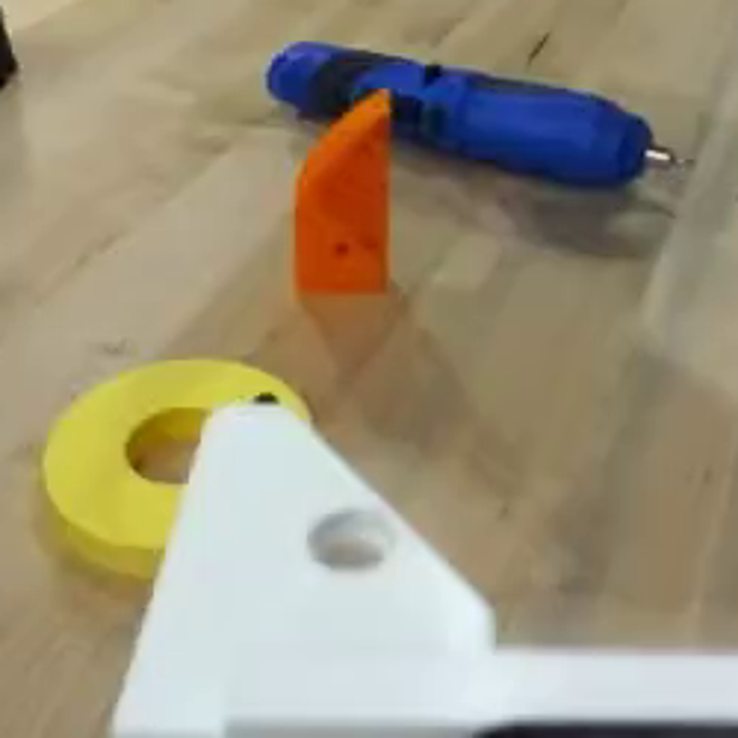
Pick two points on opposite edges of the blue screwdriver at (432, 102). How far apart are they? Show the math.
True span: about 21.8 cm
Edges: (273, 63), (674, 163)
Span in pixels = sqrt((674 - 273)^2 + (163 - 63)^2) = 413 px
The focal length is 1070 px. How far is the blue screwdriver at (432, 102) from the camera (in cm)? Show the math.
Depth = focal length * true span / span in pixels = 1070 * 21.8 / 413 = 56.5 cm
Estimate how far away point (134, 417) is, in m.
0.373
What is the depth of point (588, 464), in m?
0.395
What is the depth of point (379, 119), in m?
0.429
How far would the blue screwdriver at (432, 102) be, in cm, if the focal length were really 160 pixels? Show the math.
Depth = focal length * true span / span in pixels = 160 * 21.8 / 413 = 8.4 cm
